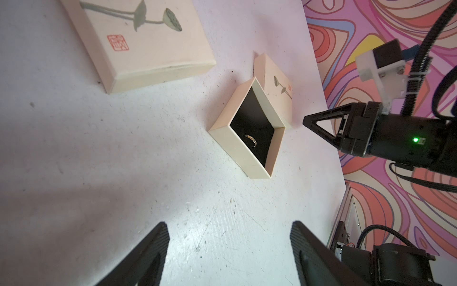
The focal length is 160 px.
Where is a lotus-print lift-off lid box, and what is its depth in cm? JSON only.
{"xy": [145, 40], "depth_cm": 10.5}
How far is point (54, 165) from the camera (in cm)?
9.3
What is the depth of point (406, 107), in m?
0.210
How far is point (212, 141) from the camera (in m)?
0.178
